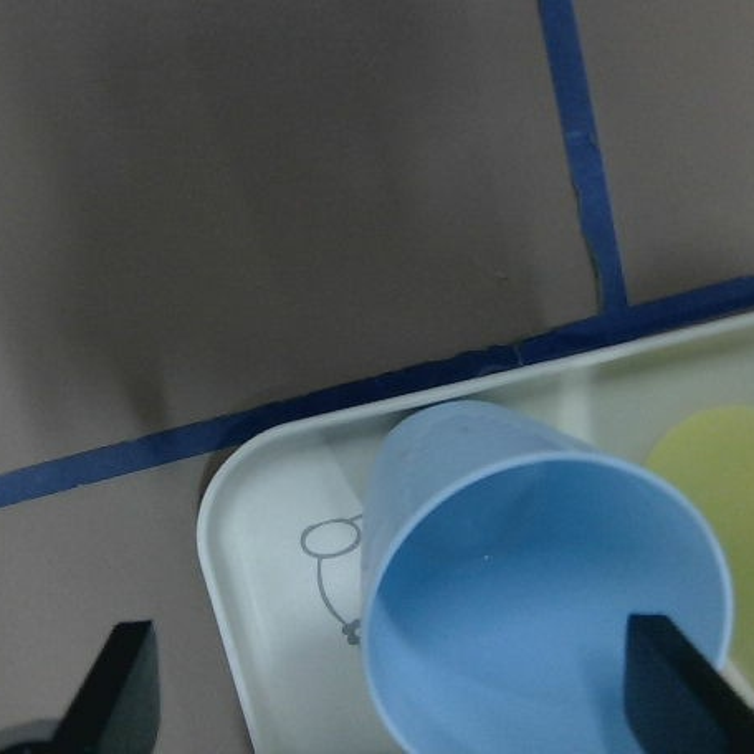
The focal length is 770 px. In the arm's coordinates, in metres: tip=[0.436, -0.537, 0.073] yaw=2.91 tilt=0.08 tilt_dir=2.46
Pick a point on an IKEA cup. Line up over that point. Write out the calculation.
IKEA cup: pixel (536, 597)
Where the gripper would land: (383, 624)
Error right in the image ~ 0.046 m
Error up in the image ~ -0.013 m (as if seen from straight overhead; perspective puts the point's pixel above the landing spot)
Image right, in the arm's axes = (cos(yaw), sin(yaw)) = (cos(2.91), sin(2.91)) = (-0.973, 0.230)
Image up, in the arm's axes = (-sin(yaw), cos(yaw)) = (-0.230, -0.973)
Move = error right * image right + error up * image up = 0.046 * (-0.973, 0.230) + (-0.013) * (-0.230, -0.973) = (-0.042, 0.023) m
Goal = tip + move = (0.436, -0.537) + (-0.042, 0.023) = (0.394, -0.514) m
Distance to move = sqrt((-0.042)**2 + 0.023**2) = 0.048 m
Lined up to begin with (within 0.02 m)? 0.048 >= 0.02, so no
